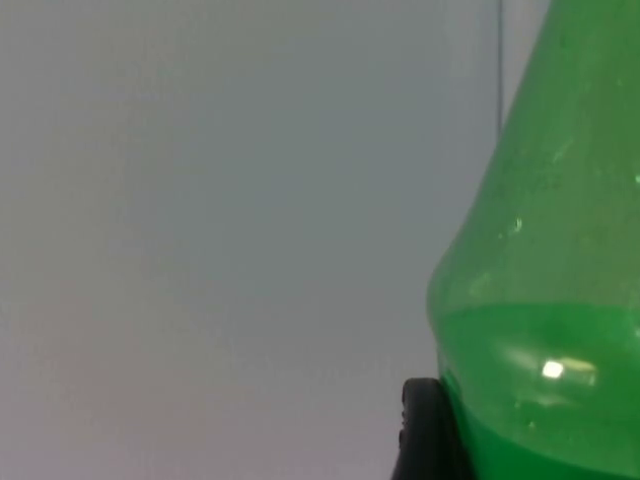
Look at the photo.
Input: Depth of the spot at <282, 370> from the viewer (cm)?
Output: 29.8 cm
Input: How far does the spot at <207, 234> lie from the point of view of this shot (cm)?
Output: 26.8 cm
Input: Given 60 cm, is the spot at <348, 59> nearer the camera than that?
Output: Yes
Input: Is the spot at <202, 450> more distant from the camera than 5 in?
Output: Yes
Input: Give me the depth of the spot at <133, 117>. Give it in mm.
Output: 249 mm
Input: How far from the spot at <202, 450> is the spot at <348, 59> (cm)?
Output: 19.1 cm
